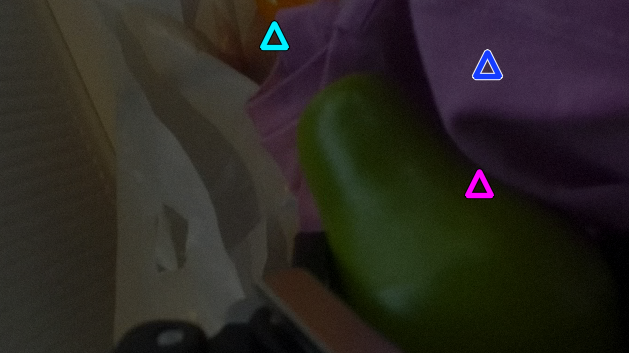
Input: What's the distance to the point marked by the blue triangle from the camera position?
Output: 0.110 metres.
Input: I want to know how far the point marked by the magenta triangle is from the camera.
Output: 0.127 metres.
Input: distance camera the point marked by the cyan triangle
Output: 0.256 metres.
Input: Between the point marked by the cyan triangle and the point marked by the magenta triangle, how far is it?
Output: 0.148 metres.
